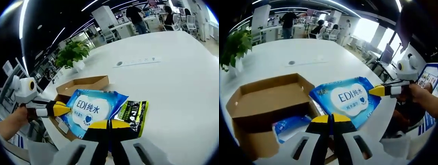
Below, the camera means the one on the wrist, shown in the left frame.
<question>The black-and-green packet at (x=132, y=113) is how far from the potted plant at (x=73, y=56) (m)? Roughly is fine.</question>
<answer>Approximately 0.64 m.</answer>
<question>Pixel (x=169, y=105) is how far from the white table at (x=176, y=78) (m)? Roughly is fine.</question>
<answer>Approximately 0.12 m.</answer>
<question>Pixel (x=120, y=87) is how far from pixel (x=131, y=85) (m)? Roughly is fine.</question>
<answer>Approximately 0.05 m.</answer>
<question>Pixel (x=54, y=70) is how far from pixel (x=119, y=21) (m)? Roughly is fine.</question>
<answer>Approximately 5.64 m.</answer>
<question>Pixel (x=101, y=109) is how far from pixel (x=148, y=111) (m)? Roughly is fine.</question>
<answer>Approximately 0.16 m.</answer>
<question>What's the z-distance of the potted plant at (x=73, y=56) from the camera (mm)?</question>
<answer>623 mm.</answer>
